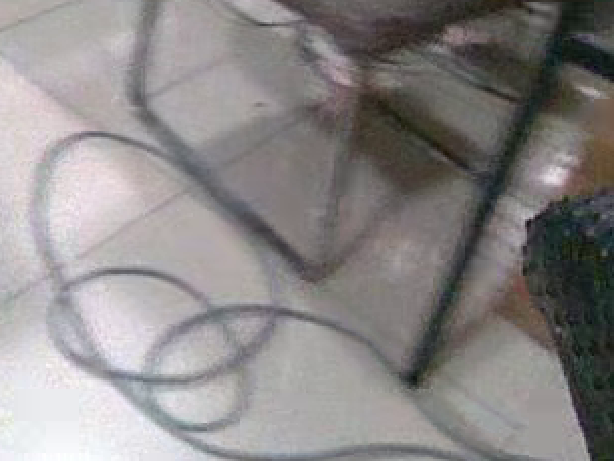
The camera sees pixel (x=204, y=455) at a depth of 87.5 cm.
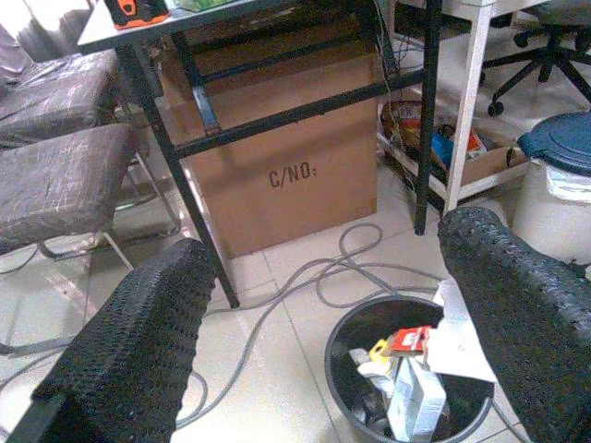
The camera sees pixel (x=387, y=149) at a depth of 124.7 cm.
